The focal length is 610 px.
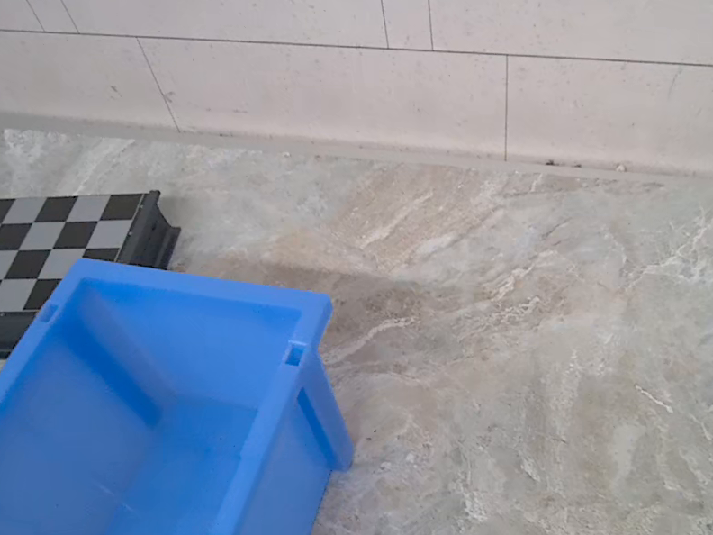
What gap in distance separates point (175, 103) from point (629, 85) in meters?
0.425

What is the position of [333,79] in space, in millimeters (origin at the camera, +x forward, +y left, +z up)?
(568, 16, 148)

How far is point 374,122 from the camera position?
1.912 feet

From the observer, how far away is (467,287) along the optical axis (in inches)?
17.67

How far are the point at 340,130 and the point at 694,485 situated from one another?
1.387 feet

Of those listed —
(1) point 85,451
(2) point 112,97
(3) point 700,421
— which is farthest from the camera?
(2) point 112,97

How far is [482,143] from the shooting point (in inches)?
21.89

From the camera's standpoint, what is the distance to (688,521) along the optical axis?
0.304m

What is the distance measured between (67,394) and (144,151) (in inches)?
13.15

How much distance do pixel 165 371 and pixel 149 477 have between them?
66 millimetres

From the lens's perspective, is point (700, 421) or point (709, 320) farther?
point (709, 320)

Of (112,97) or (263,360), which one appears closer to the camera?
(263,360)

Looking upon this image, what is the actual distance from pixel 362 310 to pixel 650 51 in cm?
27.9

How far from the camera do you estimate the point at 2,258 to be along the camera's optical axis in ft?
1.690

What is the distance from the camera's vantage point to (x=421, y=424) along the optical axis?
38.2 centimetres

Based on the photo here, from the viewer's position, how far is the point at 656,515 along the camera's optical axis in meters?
0.310

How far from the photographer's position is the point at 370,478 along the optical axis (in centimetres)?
36.6

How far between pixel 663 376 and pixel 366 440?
0.647 ft

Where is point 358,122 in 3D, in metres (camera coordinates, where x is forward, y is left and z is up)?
(0.589, -0.005, 0.120)

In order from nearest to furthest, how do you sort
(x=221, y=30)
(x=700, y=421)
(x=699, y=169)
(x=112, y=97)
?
1. (x=700, y=421)
2. (x=699, y=169)
3. (x=221, y=30)
4. (x=112, y=97)

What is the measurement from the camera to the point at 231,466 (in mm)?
392

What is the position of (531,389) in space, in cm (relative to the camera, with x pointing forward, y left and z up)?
(38.1, -11.5, -7.6)
